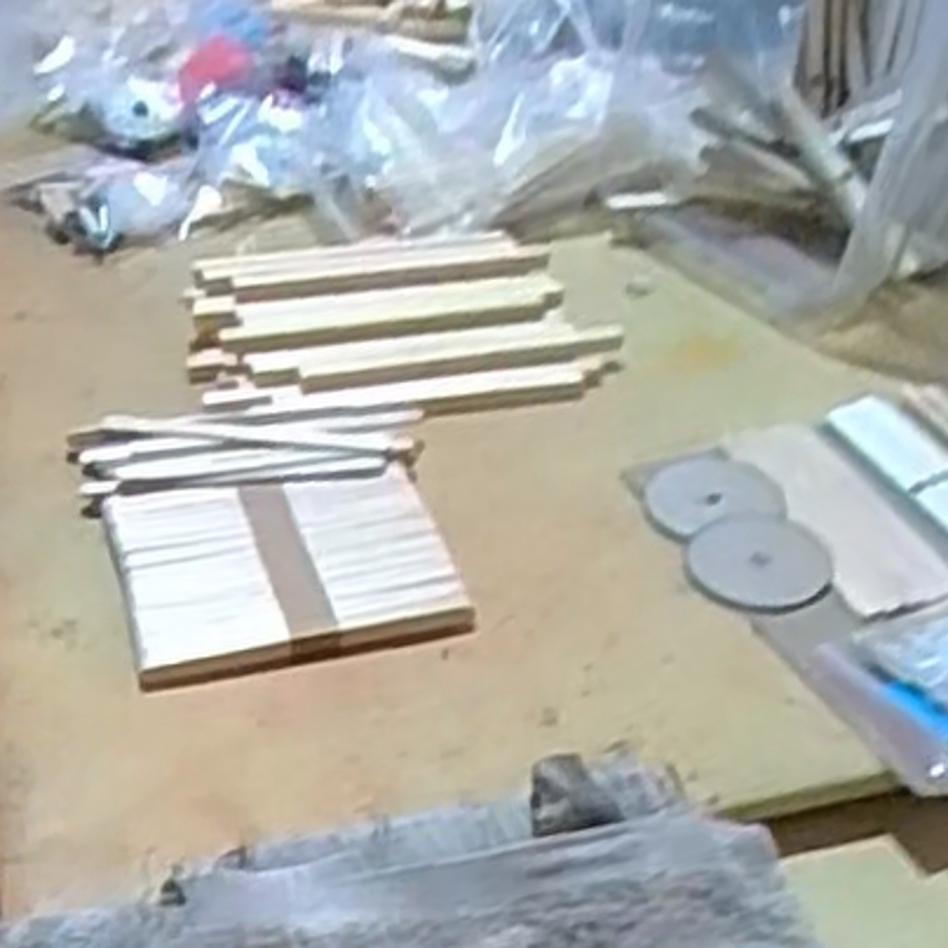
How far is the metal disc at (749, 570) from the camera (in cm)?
57.2
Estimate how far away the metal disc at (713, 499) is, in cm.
61.2
